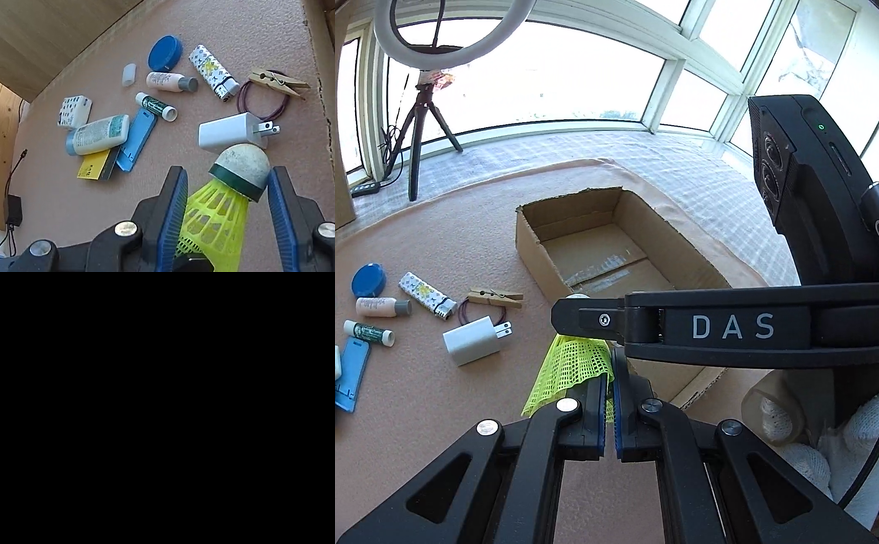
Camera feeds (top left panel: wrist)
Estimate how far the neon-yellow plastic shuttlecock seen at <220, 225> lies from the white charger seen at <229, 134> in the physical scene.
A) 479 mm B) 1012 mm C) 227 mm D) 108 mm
D
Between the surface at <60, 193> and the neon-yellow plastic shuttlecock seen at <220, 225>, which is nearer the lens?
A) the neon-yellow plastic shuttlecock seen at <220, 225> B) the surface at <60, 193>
A
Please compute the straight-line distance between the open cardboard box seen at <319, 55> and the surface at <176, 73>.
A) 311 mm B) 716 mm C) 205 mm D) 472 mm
C
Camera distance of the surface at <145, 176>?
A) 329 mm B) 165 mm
A
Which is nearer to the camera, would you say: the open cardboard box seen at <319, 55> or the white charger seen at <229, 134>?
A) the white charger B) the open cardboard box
B
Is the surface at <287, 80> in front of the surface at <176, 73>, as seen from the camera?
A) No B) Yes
B
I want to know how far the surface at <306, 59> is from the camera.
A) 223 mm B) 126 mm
A
